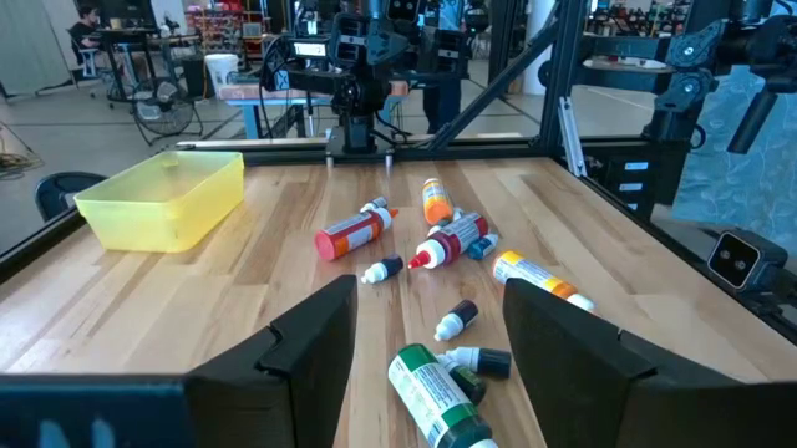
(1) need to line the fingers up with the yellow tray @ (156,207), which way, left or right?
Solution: Left.
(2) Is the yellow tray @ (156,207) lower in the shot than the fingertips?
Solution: No.
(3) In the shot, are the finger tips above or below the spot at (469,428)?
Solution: Above.
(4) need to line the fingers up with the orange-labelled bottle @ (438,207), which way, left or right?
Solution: Right.
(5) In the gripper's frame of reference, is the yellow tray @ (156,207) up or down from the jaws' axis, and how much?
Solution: 7.1 cm down.
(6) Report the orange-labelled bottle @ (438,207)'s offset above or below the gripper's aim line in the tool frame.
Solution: 9.6 cm down.
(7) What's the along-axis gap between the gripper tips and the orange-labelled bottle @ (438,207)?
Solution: Roughly 39.6 cm.
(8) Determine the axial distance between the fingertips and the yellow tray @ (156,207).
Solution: Roughly 31.4 cm.
